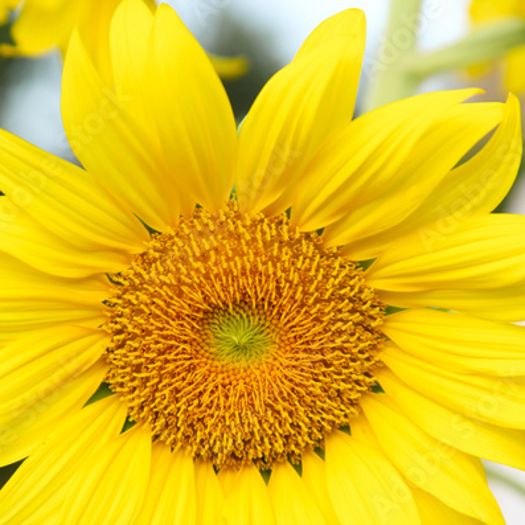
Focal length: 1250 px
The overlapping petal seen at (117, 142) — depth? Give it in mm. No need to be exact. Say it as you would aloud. two hundred ninety-seven millimetres
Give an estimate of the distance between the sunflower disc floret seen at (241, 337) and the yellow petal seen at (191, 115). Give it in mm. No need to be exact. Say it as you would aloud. sixty-eight millimetres
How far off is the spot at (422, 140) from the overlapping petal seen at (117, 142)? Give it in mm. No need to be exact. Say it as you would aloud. seventy-two millimetres
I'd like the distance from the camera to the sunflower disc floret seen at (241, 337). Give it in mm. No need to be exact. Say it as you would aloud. three hundred thirty-five millimetres
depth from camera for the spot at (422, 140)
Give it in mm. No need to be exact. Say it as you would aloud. two hundred ninety-one millimetres
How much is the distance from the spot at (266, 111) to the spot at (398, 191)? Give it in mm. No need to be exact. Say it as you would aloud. thirty-seven millimetres
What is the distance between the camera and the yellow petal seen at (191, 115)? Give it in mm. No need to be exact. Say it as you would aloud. two hundred ninety-five millimetres
